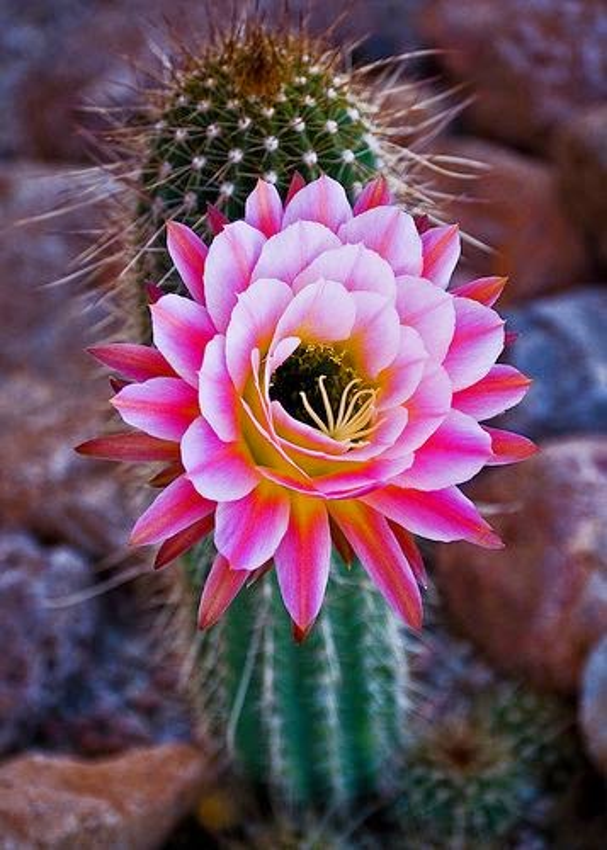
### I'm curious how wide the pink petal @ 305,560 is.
Around 1.5 cm

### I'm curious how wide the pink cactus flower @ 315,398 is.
Around 12.8 cm

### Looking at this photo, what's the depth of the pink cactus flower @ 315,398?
Around 59.7 cm

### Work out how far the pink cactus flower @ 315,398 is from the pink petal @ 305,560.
Around 4.9 cm

